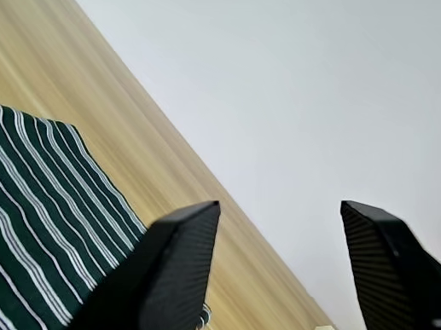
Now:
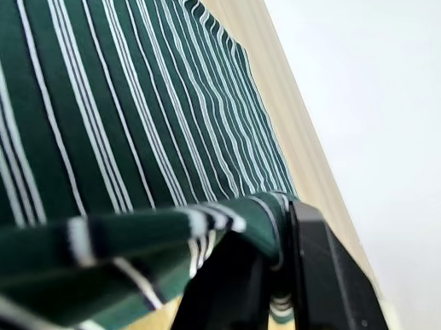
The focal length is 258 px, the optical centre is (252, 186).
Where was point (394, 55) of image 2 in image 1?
[251, 80]
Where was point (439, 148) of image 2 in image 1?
[316, 156]
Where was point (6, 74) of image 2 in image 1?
out of view
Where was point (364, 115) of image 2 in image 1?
[243, 141]
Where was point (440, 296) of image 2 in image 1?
hidden
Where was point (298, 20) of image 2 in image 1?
[148, 62]
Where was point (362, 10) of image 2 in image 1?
[208, 44]
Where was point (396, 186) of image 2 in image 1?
[293, 200]
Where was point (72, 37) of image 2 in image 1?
out of view
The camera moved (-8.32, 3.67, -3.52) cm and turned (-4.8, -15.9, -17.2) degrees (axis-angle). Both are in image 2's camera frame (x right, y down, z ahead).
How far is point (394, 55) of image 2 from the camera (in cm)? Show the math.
In image 1: (251, 80)
Lens distortion: small
Corrected for the turn = (251, 80) rotated by (4.8, 15.9, 17.2) degrees = (364, 63)
Disparity in x = 364 - 394 = -30 px
Pixels from centre = 364 - 252 = 112 px
Depth = (focal length × move right - pixels from centre × move ahead) / disparity = (258 × (-8.32) - 112 × (-3.52)) / (-30) = (-2146.56 - (-394.24)) / (-30) = -1752.32 / (-30) = 58.4 cm
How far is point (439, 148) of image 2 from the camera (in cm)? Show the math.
In image 1: (316, 156)
Lens distortion: small
Corrected for the turn = (316, 156) rotated by (4.8, 15.9, 17.2) degrees = (411, 164)
Disparity in x = 411 - 439 = -28 px
Pixels from centre = 411 - 252 = 159 px
Depth = (focal length × move right - pixels from centre × move ahead) / disparity = (258 × (-8.32) - 159 × (-3.52)) / (-28) = (-2146.56 - (-559.68)) / (-28) = -1586.88 / (-28) = 56.7 cm
